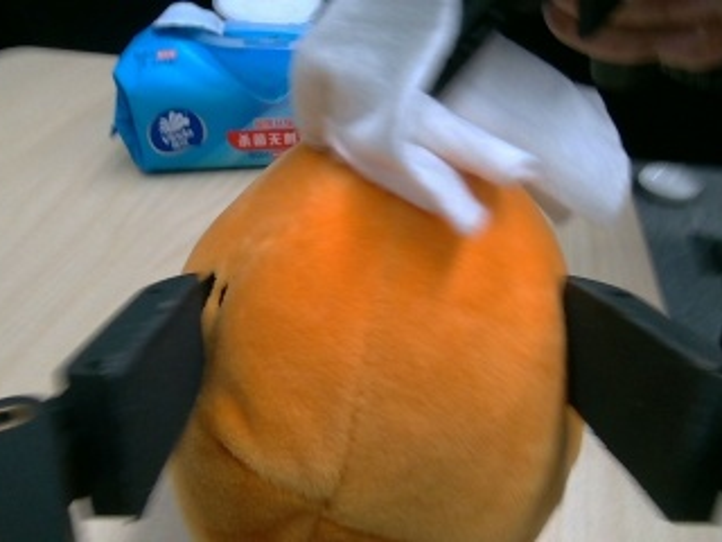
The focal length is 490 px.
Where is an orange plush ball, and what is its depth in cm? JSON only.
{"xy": [384, 427], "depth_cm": 7.8}
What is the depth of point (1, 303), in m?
0.242
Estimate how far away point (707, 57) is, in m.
0.171
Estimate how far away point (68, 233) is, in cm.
28.4
